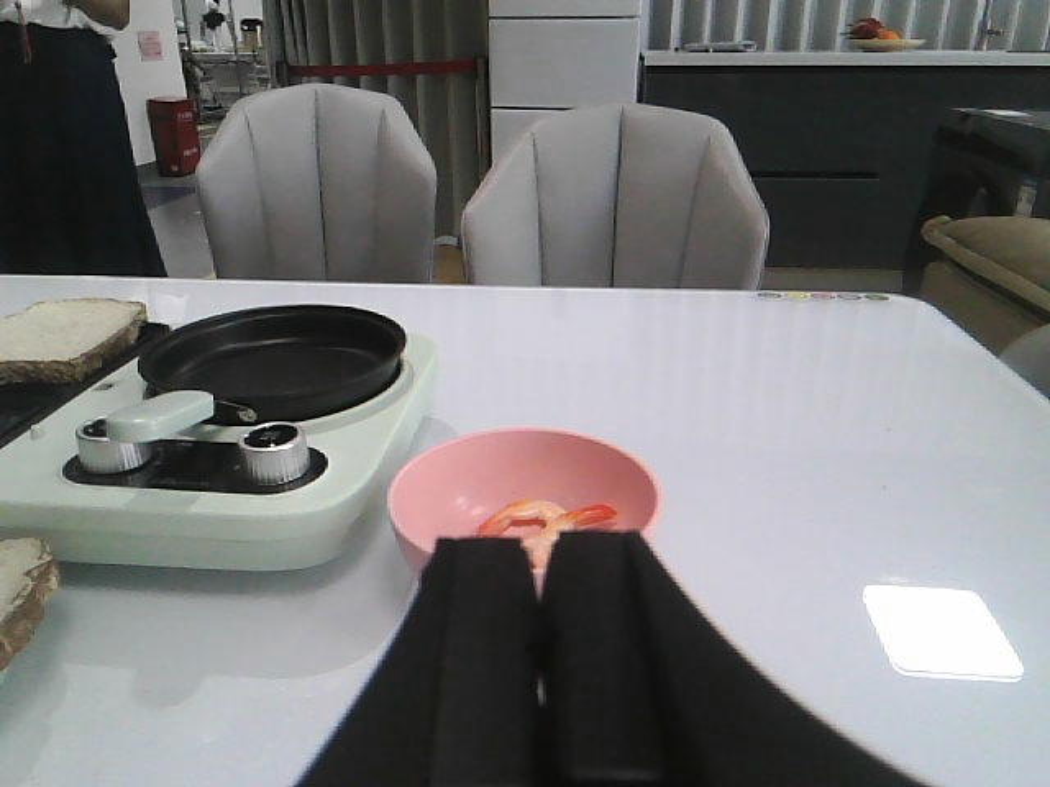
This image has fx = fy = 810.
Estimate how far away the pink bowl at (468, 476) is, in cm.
41.8
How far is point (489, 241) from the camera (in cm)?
129.2
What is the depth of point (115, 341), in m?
0.562
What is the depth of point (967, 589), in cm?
42.2
